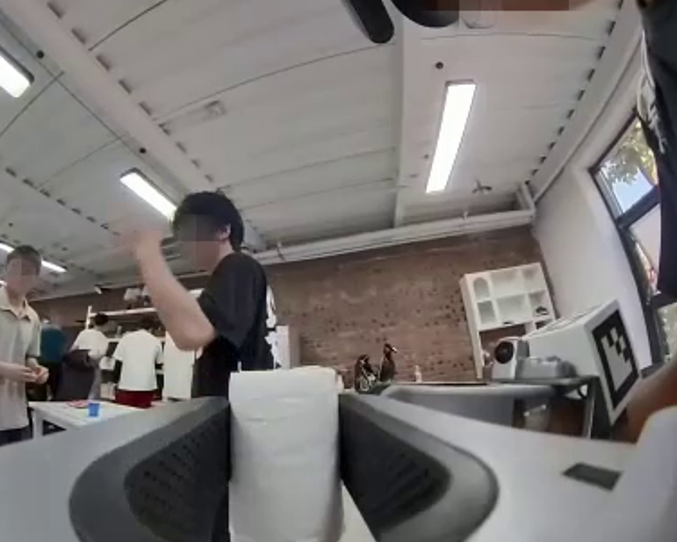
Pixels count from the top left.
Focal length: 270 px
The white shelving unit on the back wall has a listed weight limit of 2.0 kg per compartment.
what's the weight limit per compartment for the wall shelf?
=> 2.0 kg per compartment
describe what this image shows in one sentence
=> A gripper holds a white, paper-wrapped-looking object in a bright room with a brick wall, where several people stand around in the background.
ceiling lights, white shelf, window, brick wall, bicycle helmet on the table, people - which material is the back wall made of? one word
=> Brick
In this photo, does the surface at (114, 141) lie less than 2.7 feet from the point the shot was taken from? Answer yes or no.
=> no
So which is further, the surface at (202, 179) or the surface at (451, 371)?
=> the surface at (451, 371)
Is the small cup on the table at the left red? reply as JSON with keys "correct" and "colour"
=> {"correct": false, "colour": "blue"}
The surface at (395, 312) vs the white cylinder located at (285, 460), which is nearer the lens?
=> the white cylinder located at (285, 460)
